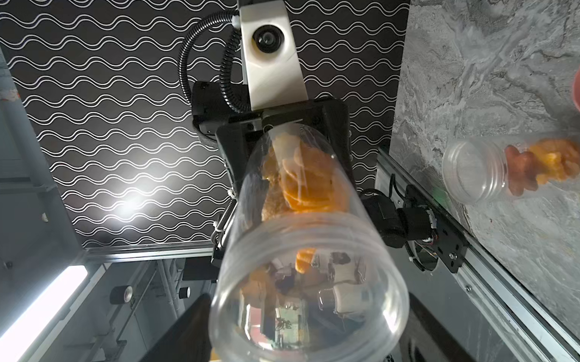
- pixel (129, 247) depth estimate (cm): 85.0
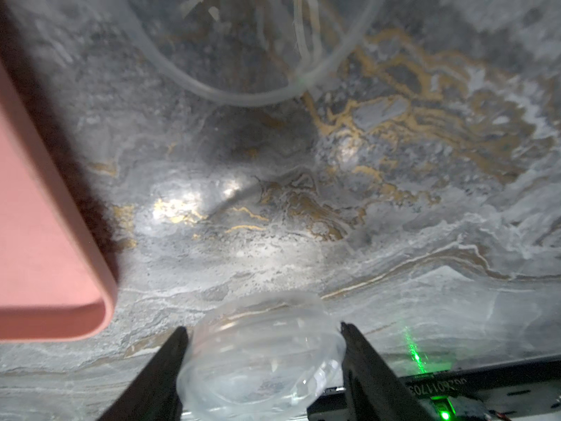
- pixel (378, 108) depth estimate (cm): 7.7
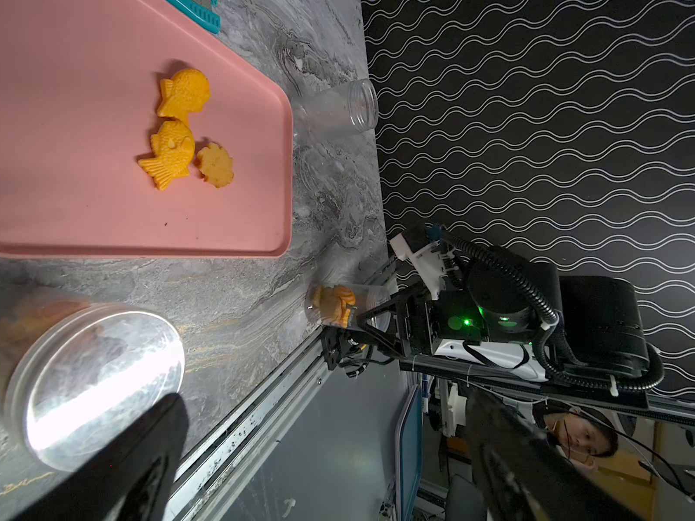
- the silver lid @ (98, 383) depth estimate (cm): 12.0
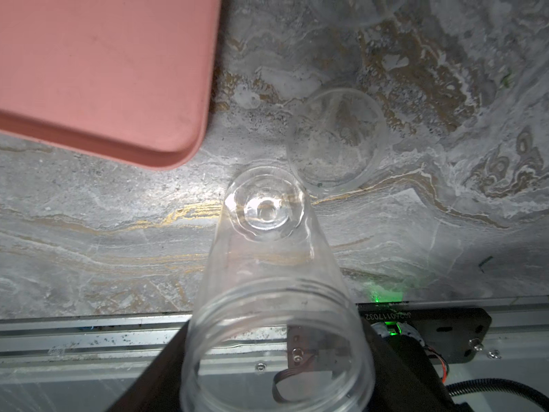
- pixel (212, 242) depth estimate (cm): 19.3
